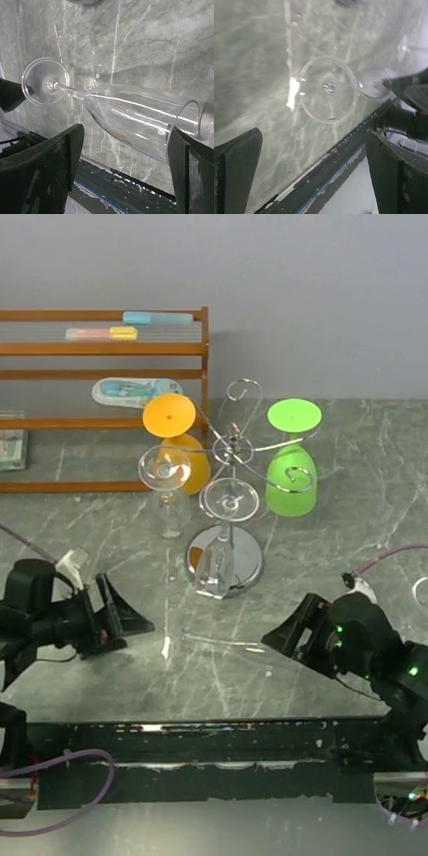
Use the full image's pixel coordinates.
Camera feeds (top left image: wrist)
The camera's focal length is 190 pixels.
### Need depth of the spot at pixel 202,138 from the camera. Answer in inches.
~6 in

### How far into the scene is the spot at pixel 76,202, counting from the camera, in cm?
~41 cm

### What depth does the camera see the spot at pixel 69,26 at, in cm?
~27 cm

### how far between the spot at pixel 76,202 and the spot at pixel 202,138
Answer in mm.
~340 mm

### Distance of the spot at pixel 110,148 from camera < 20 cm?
no

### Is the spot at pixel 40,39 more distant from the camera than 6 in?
yes

